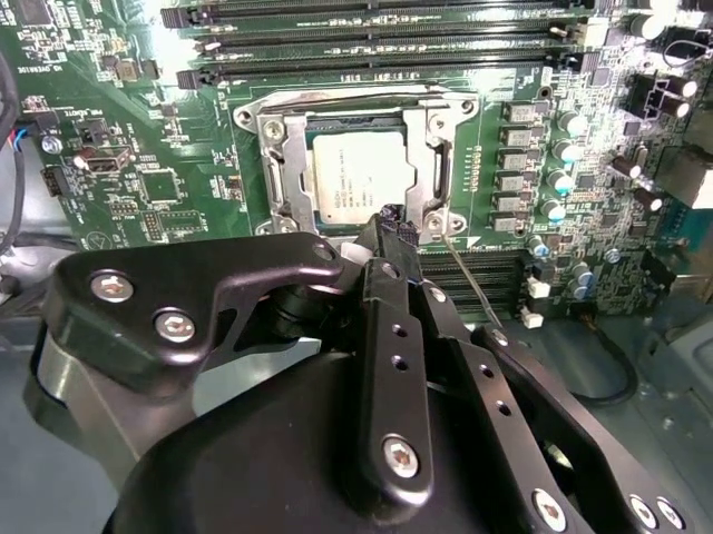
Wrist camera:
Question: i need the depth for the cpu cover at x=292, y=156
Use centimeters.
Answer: 18.9 cm from the camera.

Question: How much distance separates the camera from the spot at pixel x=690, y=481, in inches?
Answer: Roughly 6.7 in.

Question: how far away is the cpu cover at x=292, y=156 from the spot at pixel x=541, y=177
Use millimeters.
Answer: Around 114 mm.

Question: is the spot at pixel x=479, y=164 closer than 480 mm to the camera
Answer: Yes

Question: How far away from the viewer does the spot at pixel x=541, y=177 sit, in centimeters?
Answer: The depth is 20.3 cm.

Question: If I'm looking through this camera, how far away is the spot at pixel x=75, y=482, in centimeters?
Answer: Estimated at 18.1 cm.

